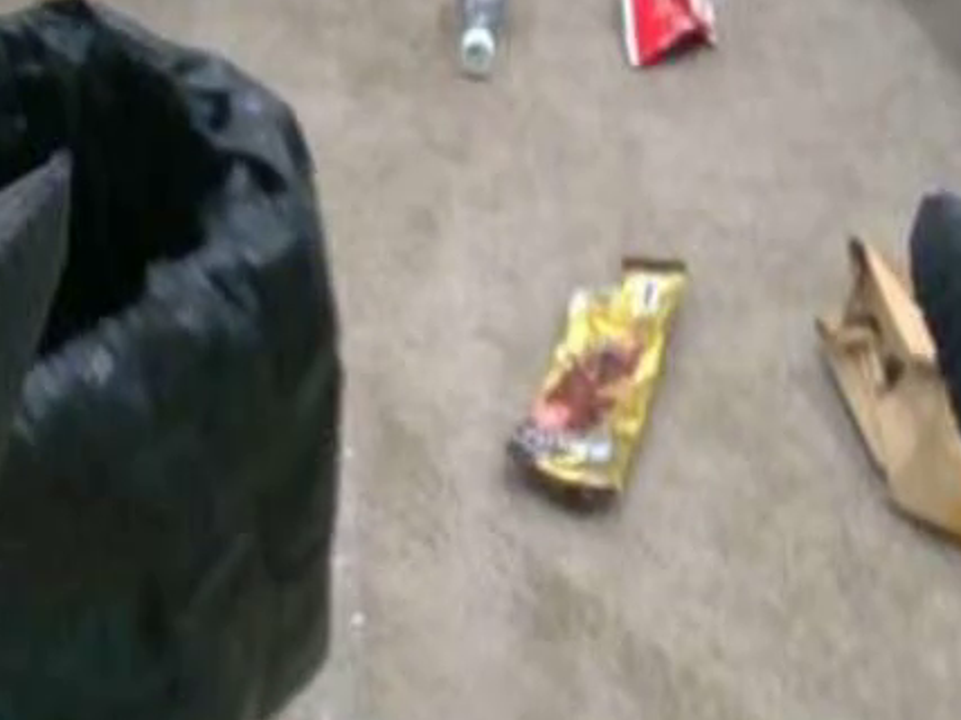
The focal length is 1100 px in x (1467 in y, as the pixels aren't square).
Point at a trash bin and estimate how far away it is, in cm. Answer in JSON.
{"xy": [140, 498], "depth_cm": 34.1}
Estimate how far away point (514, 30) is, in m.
1.20
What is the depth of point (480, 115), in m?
1.06
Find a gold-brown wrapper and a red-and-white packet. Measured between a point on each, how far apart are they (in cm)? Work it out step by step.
Gold-brown wrapper: at (606, 379), depth ≈ 74.6 cm
Red-and-white packet: at (667, 14), depth ≈ 115.1 cm
Offset across the image ≈ 27.9 cm
Depth offset = 115.1 − 74.6 = 40.5 cm
Total distance = √(offset across the image² + depth offset²) = √(27.9² + 40.5²) = 49.2 cm
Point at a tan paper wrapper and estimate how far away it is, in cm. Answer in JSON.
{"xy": [910, 419], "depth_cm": 67.1}
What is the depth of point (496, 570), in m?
0.64
